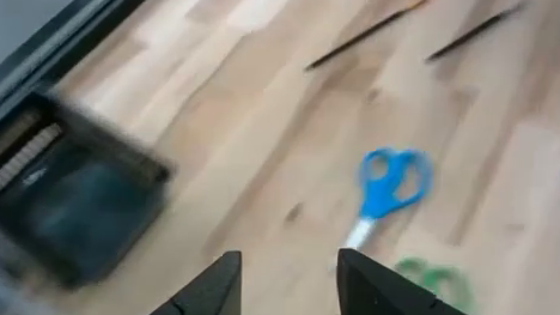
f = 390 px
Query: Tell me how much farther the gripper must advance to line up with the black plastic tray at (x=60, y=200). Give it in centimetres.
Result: The black plastic tray at (x=60, y=200) is 21.4 cm ahead.
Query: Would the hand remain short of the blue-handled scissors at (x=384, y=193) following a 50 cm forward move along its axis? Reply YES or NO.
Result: NO
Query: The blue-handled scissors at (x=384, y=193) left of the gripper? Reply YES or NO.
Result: NO
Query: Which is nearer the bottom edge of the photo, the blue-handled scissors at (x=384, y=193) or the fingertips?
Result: The fingertips are nearer the bottom of the photo than the blue-handled scissors at (x=384, y=193).
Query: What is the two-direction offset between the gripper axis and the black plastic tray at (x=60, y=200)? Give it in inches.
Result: To center the black plastic tray at (x=60, y=200) on the tool axis, the gripper moves 7.0 in to the left and 2.4 in down.
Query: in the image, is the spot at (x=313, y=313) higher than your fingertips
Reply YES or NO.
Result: NO.
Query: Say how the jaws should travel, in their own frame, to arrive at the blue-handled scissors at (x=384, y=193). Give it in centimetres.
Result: In the end effector's own frame, reaching the blue-handled scissors at (x=384, y=193) takes a move of 9.7 cm to the right, 5.1 cm down and 20.8 cm forward.
